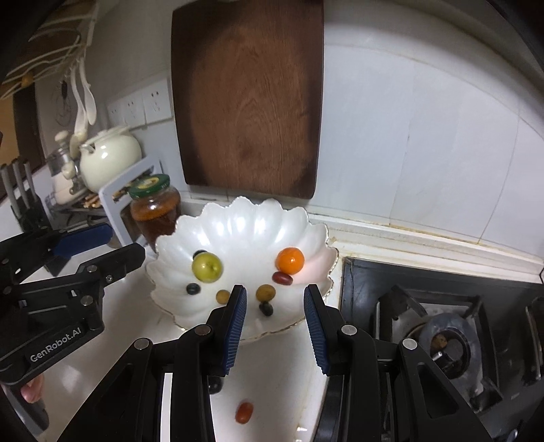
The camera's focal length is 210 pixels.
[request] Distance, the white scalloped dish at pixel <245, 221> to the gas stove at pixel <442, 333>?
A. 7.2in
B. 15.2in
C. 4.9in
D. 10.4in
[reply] B
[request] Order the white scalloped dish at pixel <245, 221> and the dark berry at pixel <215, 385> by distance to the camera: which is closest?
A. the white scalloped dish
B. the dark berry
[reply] B
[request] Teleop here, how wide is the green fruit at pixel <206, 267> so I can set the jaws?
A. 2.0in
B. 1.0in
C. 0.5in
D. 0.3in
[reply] A
